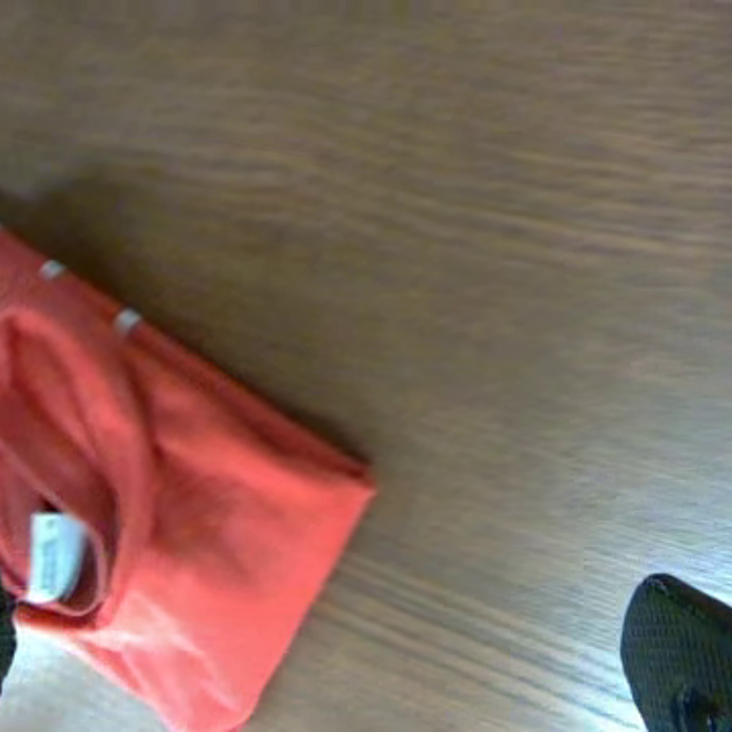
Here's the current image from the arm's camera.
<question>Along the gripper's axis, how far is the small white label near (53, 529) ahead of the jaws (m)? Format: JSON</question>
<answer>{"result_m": 0.125}</answer>
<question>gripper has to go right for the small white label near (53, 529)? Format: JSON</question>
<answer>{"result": false}</answer>
